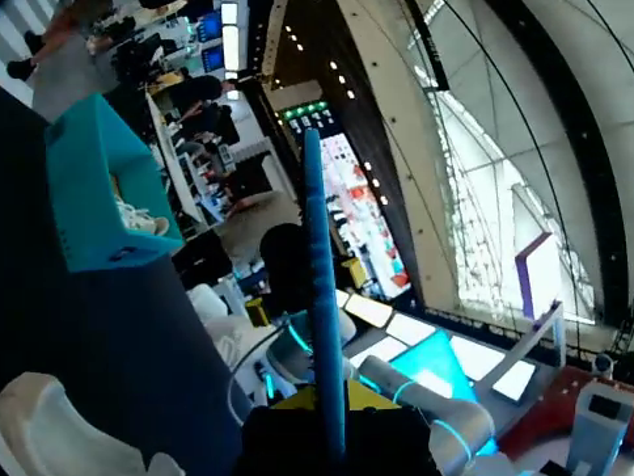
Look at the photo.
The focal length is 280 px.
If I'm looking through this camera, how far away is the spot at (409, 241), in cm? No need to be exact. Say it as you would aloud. Six hundred fifty-one centimetres.
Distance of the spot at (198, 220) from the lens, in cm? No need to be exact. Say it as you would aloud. Two hundred thirty-four centimetres.
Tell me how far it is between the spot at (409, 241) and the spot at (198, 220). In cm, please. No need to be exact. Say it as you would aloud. Five hundred thirty-three centimetres.
